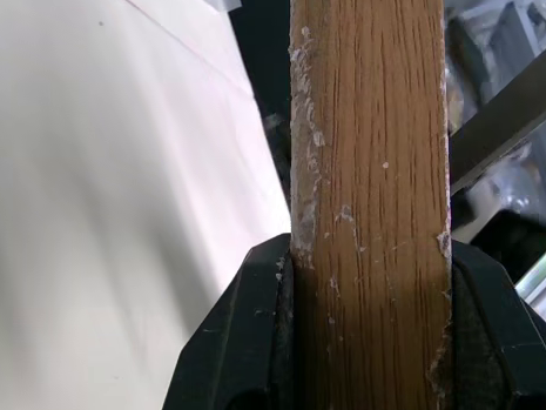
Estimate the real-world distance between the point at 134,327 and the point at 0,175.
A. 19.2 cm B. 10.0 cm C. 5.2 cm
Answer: B
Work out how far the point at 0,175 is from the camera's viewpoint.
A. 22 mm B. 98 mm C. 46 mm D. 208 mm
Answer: D
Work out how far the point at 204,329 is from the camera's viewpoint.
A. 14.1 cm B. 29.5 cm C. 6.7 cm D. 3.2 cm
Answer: C
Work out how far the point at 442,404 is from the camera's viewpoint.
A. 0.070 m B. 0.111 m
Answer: A
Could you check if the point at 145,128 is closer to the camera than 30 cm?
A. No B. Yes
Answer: A
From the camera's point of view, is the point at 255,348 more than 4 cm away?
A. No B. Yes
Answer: B
